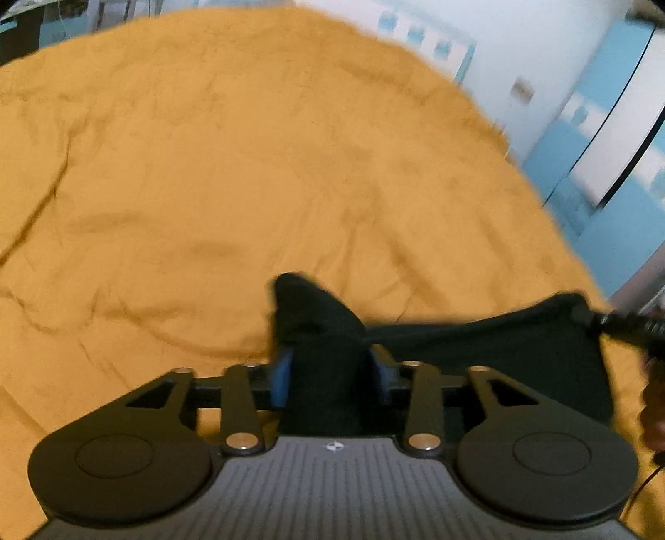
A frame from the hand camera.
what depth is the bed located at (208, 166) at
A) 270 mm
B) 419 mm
A
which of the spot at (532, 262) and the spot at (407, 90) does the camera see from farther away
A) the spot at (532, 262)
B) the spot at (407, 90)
B
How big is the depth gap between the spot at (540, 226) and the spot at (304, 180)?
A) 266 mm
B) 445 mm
A
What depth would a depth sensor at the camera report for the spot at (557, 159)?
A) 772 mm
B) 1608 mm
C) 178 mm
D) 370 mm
B
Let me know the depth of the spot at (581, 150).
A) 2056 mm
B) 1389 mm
B
